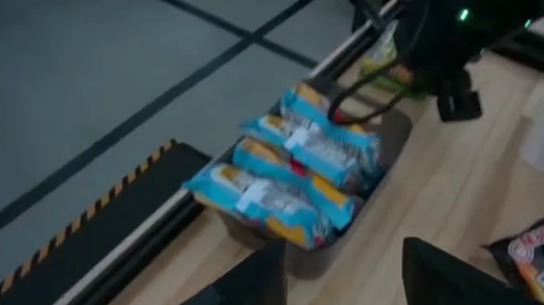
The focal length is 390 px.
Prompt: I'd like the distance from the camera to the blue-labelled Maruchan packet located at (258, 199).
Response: 294 mm.

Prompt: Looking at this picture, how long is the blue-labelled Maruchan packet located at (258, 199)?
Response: 117 mm.

